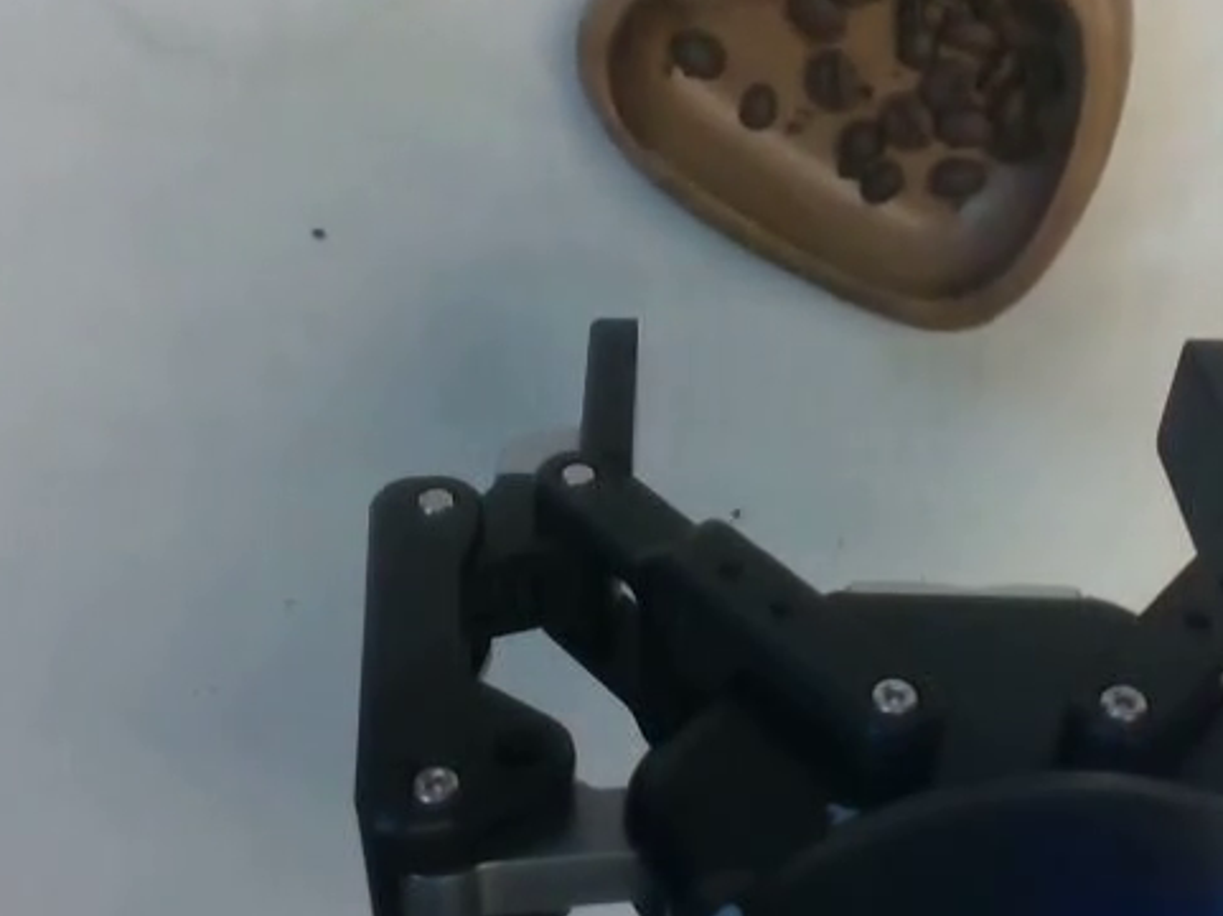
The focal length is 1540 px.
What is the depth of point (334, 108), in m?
0.31
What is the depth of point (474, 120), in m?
0.30
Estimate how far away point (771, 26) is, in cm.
28.5
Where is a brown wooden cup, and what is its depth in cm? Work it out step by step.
Pixel: (863, 120)
Edge pixels: (611, 133), (1112, 133)
Span in the image = 1112 - 611 = 501 px
Physical span ≈ 8.9 cm
Depth = focal length · physical span / span in the image = 1540 · 8.9 / 501 = 27.4 cm
